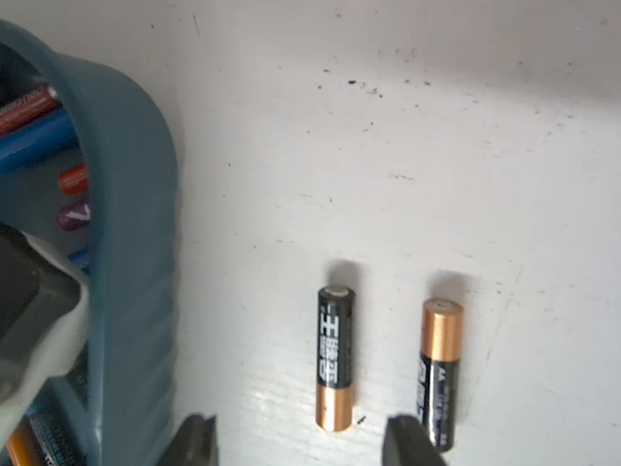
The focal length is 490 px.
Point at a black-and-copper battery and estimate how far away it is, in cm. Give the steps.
Pixel: (333, 298)
Edge pixels: (333, 432), (336, 285)
Size in the image = √((336 − 333)² + (432 − 285)²) = 147 px
Physical size ≈ 5.1 cm
Distance from the camera = focal length × physical size / size in the image = 490 × 5.1 / 147 = 17.0 cm
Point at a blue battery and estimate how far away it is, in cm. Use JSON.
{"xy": [45, 136], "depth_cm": 20.1}
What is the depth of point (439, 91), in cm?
17.1
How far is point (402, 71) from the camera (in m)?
0.174
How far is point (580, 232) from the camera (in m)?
0.164
